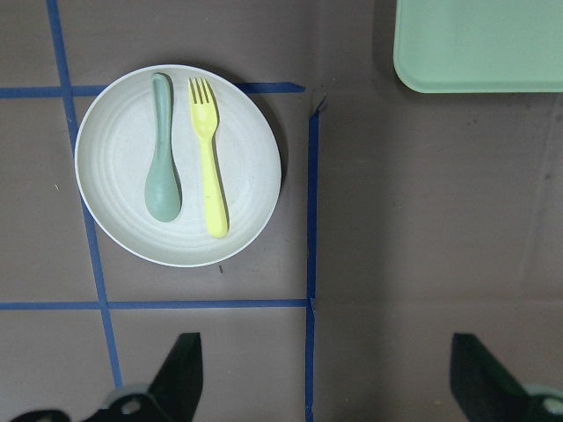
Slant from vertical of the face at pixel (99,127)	47 deg
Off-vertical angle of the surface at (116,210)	62 deg
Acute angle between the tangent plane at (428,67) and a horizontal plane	1 deg
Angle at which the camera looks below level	72 deg
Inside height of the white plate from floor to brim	2 cm
